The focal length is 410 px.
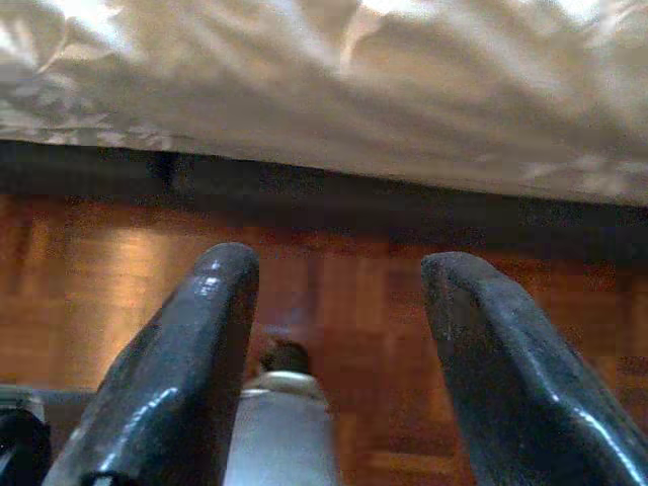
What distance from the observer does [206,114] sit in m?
0.334

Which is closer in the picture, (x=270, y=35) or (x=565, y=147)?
(x=270, y=35)

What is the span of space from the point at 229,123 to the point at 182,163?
0.448ft

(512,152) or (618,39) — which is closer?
(618,39)

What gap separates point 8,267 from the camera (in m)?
0.671

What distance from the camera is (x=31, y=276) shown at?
0.669 meters

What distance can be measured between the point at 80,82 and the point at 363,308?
20.00 inches

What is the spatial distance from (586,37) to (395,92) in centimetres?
13.0

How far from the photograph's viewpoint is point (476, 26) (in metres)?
0.268

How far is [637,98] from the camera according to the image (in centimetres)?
29.3

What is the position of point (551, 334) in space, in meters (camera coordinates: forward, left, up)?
(0.063, -0.036, -0.015)

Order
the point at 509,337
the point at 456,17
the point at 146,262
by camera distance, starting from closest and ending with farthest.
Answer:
the point at 509,337 < the point at 456,17 < the point at 146,262

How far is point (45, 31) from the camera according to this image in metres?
0.271

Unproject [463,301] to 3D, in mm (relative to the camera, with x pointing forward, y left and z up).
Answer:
(79, -28, -12)

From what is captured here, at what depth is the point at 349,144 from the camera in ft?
1.187

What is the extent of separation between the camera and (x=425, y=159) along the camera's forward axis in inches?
15.18

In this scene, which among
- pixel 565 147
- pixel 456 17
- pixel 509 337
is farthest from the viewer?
pixel 565 147

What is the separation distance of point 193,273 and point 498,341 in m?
0.054

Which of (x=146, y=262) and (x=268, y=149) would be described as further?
(x=146, y=262)

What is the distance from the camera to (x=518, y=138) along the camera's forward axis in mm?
339

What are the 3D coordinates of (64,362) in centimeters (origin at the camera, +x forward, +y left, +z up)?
(65.0, 41.6, -20.1)

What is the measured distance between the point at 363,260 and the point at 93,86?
0.478 m

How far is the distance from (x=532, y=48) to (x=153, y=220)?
23.58 inches
